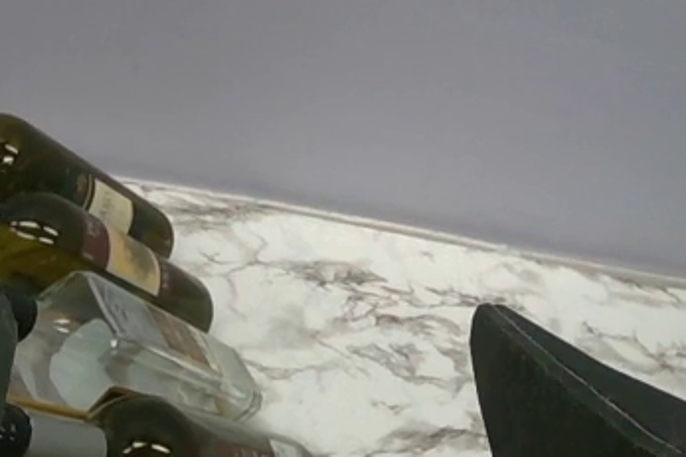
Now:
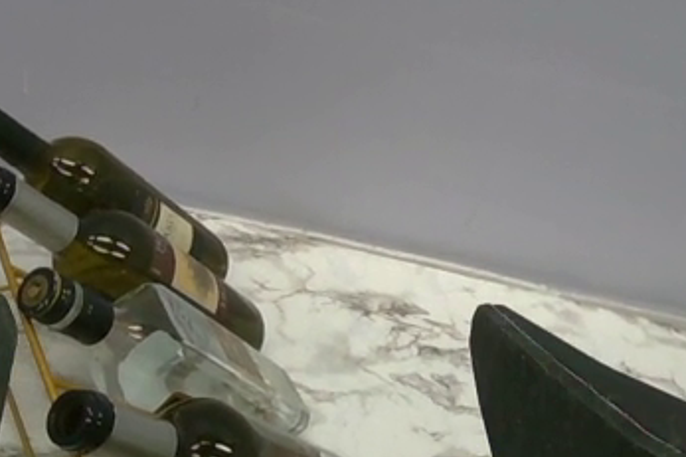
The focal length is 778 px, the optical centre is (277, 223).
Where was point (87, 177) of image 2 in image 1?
[11, 156]
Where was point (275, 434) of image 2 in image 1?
[221, 425]
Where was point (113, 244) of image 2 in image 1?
[40, 229]
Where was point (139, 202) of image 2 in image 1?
[70, 181]
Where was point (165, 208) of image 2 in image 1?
[100, 185]
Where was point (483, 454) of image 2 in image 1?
[447, 428]
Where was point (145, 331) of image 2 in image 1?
[74, 324]
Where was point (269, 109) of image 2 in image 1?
[212, 73]
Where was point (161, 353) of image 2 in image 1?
[96, 344]
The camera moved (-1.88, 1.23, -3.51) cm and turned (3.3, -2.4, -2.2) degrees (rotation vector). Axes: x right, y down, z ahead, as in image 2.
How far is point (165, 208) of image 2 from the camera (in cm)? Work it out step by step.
In image 1: (100, 185)
Lens distortion: small
Corrected for the turn = (100, 185) rotated by (-3.3, 2.4, 2.2) degrees = (135, 224)
Disparity in x = 135 − 165 = -30 px
Pixels from centre = 135 − 277 = -142 px
Depth = (focal length × move right − pixels from centre × move ahead) ÷ disparity = (778 × (-1.88) − (-142) × (-3.51)) ÷ (-30) = (-1462.64 − 498.42) ÷ (-30) = -1961.06 ÷ (-30) = 65.4 cm
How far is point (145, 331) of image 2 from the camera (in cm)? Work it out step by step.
In image 1: (74, 324)
Lens distortion: small
Corrected for the turn = (74, 324) rotated by (-3.3, 2.4, 2.2) degrees = (102, 361)
Disparity in x = 102 − 145 = -43 px
Pixels from centre = 102 − 277 = -175 px
Depth = (focal length × move right − pixels from centre × move ahead) ÷ disparity = (778 × (-1.88) − (-175) × (-3.51)) ÷ (-43) = (-1462.64 − 614.25) ÷ (-43) = -2076.89 ÷ (-43) = 48.3 cm
